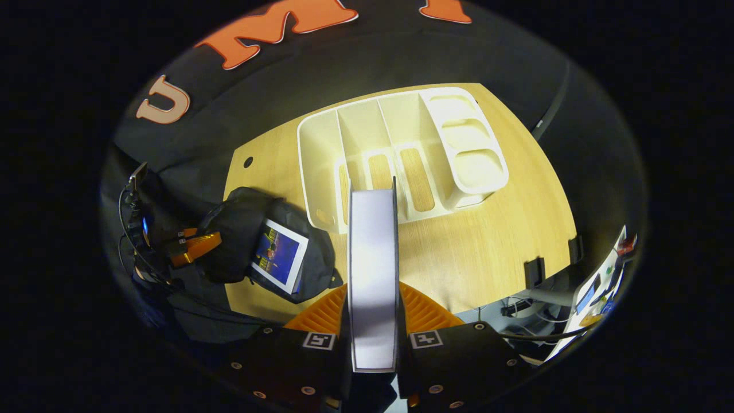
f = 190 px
> The bookshelf at pixel <401, 149> from the spot at <286, 164>, distance? No need to be exact. Reply in plain English.
Straight-line distance, the bookshelf at pixel <401, 149> to the spot at <286, 164>: 37 cm.
> Compare the depth of the grey book at pixel <372, 269> and the spot at <500, 125>. Which is farther? Reply in plain English.
Of the pair the grey book at pixel <372, 269> and the spot at <500, 125>, the one farther out is the spot at <500, 125>.
> Determine whether the schoolbag at pixel <241, 229> is located at a distance greater than 50 cm from the camera. Return a boolean.
false
> How far is the bookshelf at pixel <401, 149> from where the picture was taken? No need to be exact. Reply in plain English.
From the lens, the bookshelf at pixel <401, 149> is about 45 cm away.
> Which lies at a shorter distance from the camera: the spot at <434, 286> or the blue book at pixel <281, 255>? Reply in plain English.
Of the blue book at pixel <281, 255> and the spot at <434, 286>, the one nearer the lens is the spot at <434, 286>.
